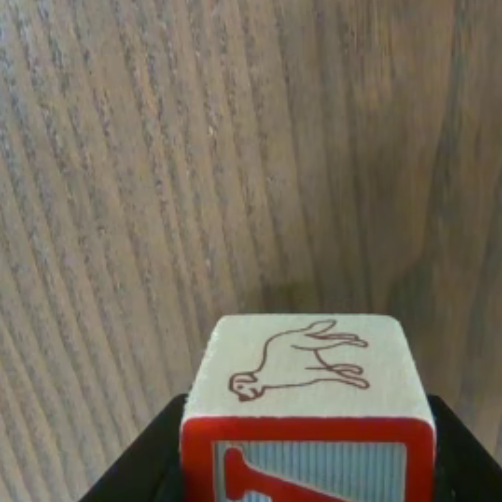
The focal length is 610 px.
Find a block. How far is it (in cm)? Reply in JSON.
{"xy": [306, 424], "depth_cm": 7.0}
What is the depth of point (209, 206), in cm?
10.6
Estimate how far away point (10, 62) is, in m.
0.088
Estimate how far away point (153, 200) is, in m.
0.102
